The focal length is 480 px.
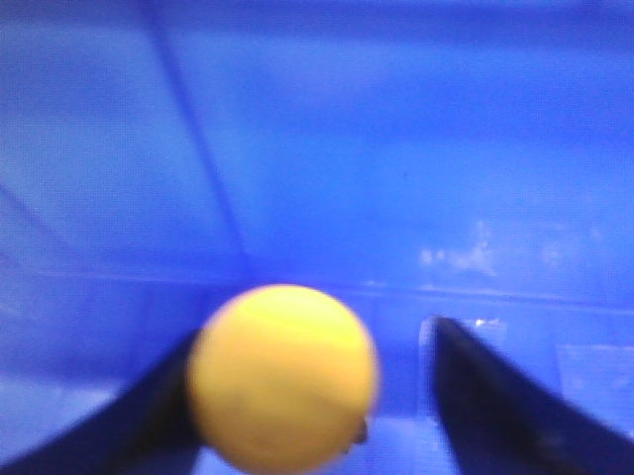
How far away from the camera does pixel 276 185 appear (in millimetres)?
122

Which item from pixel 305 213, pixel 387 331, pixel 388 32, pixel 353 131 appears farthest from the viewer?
pixel 387 331

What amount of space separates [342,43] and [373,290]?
0.108 m

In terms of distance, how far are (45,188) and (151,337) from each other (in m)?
0.066

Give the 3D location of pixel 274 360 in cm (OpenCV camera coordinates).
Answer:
(-0.9, 2.6, 9.3)

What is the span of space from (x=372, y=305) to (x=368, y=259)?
1.17 inches

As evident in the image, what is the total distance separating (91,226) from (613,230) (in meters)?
0.148

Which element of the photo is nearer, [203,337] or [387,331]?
[203,337]

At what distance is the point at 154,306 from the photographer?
0.180m

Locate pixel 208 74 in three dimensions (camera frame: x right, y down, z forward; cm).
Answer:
(-2.1, -2.9, 9.1)

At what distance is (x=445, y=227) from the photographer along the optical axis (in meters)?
0.131

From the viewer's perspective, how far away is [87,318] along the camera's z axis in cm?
17.8

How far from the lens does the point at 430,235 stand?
0.136m

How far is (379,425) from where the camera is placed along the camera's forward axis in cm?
16.0

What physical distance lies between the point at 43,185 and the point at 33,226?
1.15 inches

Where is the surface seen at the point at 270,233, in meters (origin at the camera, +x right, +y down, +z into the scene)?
(-0.015, 0.002, 0.145)

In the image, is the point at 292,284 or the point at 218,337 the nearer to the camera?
the point at 218,337

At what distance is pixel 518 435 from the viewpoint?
82mm

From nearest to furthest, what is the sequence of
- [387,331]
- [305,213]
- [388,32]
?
[388,32]
[305,213]
[387,331]

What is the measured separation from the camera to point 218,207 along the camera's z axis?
0.134m

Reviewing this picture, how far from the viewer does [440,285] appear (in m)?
0.166

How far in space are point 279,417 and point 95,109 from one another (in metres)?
0.073

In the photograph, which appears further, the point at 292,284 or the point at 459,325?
the point at 292,284
